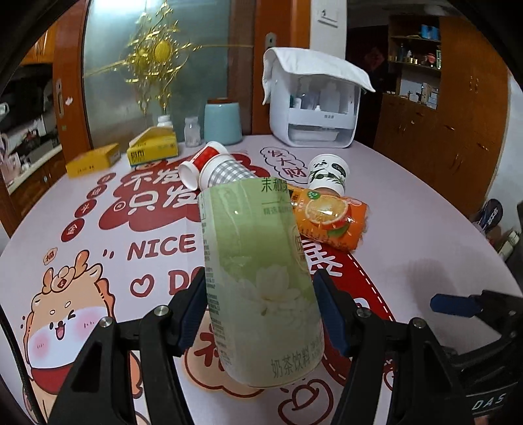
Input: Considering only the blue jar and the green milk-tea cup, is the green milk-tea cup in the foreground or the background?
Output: the foreground
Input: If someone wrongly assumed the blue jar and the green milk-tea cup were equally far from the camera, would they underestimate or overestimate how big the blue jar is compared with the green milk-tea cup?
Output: underestimate
